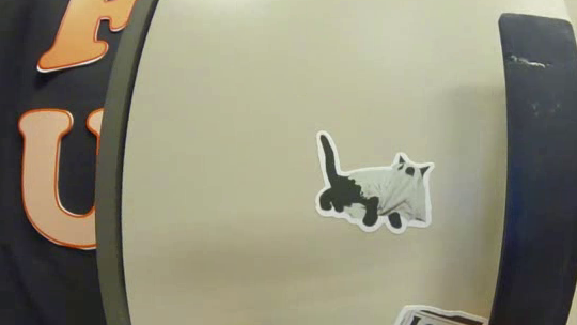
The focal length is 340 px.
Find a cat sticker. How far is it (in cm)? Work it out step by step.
Location: (375, 194)
Opposite edges: (324, 176), (431, 205)
Apparent size = sqrt((431 - 324)**2 + (205 - 176)**2) = 111 px
Actual size ~ 5.1 cm
Distance = focal length * actual size / apparent size = 340 * 5.1 / 111 = 15.6 cm
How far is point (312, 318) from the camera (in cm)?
14.5
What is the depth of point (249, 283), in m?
0.141
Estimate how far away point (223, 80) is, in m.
0.141
